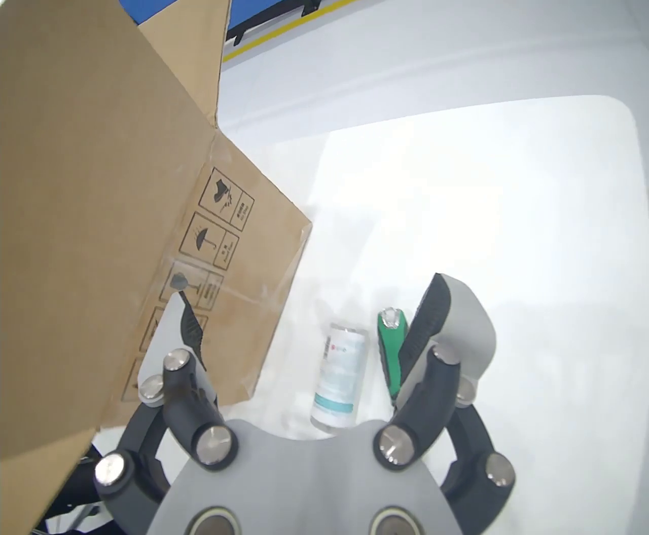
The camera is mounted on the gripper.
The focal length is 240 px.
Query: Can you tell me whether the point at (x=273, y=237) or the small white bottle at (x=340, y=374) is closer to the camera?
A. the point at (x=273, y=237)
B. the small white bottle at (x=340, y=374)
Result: B
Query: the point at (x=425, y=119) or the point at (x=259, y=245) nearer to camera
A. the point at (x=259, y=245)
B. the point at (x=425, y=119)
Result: A
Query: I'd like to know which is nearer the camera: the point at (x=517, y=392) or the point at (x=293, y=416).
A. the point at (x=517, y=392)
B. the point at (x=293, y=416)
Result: A
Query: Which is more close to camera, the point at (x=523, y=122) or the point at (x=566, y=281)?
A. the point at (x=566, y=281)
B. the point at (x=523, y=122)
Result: A
